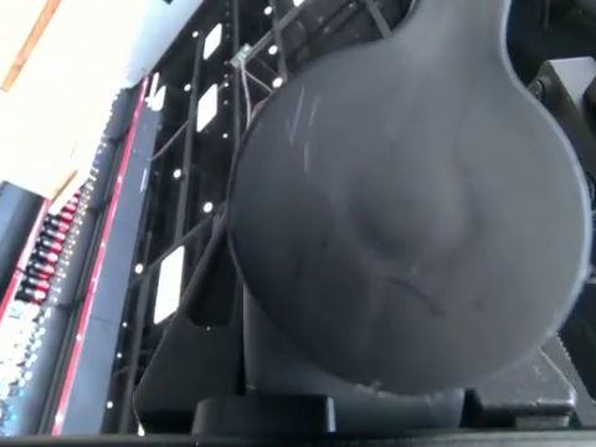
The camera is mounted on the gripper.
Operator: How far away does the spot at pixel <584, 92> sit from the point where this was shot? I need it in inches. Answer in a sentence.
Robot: In this image, the depth of the spot at pixel <584, 92> is roughly 8.3 in.
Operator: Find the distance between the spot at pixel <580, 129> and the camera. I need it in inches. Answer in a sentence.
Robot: The camera is separated from the spot at pixel <580, 129> by 8.1 in.
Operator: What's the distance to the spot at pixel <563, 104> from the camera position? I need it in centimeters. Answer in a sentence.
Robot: The estimated depth of the spot at pixel <563, 104> from the camera is 21.6 cm.
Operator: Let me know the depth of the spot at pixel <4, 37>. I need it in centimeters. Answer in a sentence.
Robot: Measured from the camera, the spot at pixel <4, 37> is 61.4 cm away.
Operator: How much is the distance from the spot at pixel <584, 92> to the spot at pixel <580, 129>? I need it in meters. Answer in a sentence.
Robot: The straight-line distance between the spot at pixel <584, 92> and the spot at pixel <580, 129> is 0.021 m.
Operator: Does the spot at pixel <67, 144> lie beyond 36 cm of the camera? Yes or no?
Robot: yes
